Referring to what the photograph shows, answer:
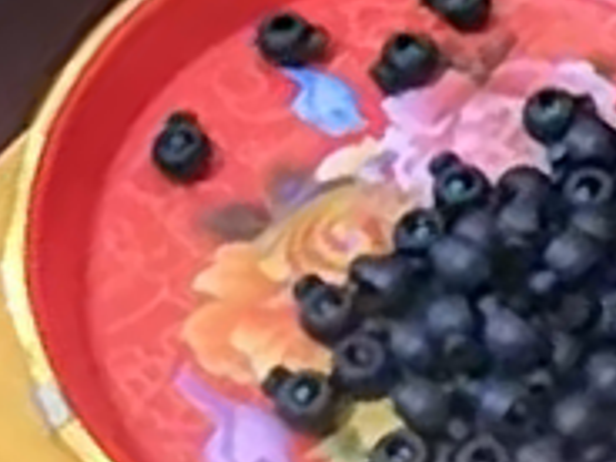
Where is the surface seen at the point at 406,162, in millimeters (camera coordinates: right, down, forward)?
(27, -18, 536)

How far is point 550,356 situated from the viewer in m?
0.480

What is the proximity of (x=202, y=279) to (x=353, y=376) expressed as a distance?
0.052 meters

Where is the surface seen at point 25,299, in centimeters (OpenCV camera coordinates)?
(-6.9, 1.7, 49.0)

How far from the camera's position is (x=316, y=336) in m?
0.500

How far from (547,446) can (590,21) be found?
0.452 feet

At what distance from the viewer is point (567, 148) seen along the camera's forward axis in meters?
0.521

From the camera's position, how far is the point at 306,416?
0.490 meters

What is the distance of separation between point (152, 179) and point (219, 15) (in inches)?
2.02

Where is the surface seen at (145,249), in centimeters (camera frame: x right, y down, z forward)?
(-4.2, 0.5, 52.4)

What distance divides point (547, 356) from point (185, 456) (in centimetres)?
9.1

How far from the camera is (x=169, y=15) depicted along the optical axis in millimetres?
543

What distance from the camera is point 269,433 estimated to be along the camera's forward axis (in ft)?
1.613

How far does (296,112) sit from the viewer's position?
549mm

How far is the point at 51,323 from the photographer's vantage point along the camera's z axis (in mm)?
495

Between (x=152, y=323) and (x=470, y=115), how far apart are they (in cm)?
10.4

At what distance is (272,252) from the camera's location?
51.9 centimetres
